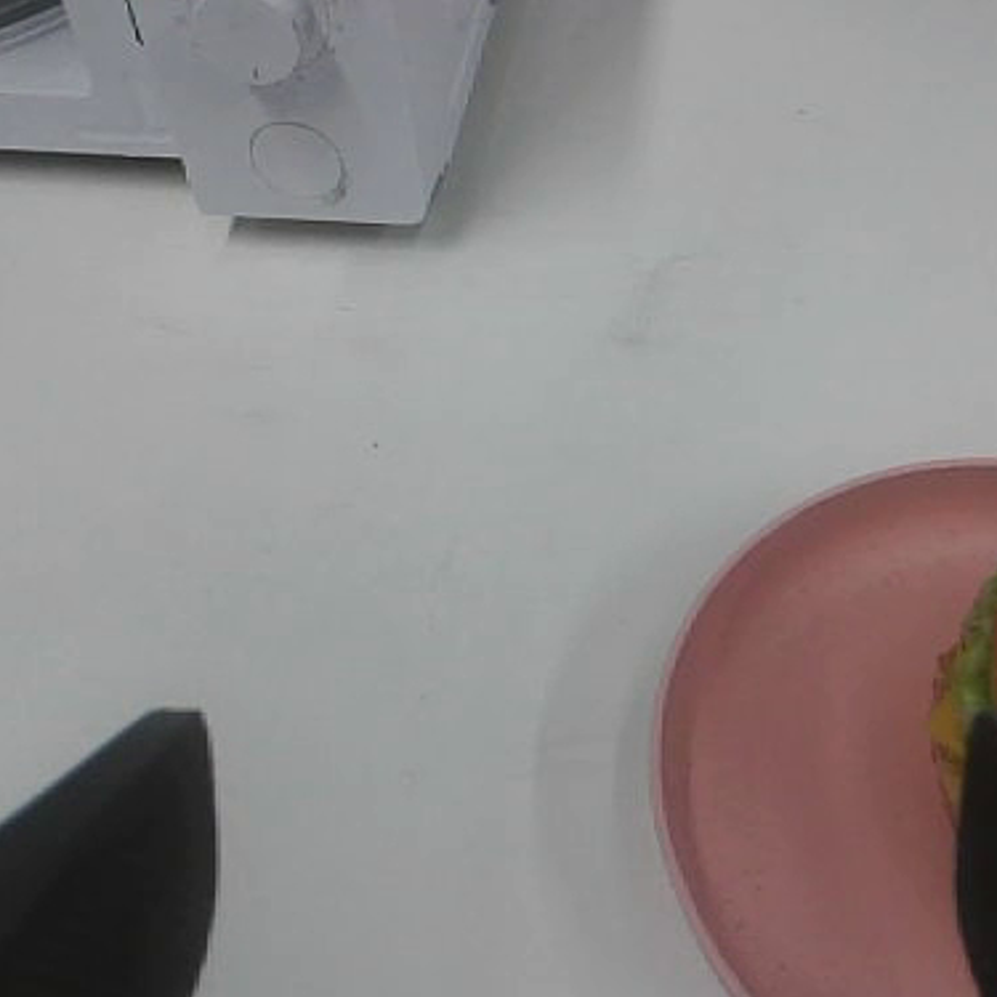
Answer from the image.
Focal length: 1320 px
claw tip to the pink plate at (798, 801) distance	25.4 cm
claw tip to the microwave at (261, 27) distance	38.4 cm
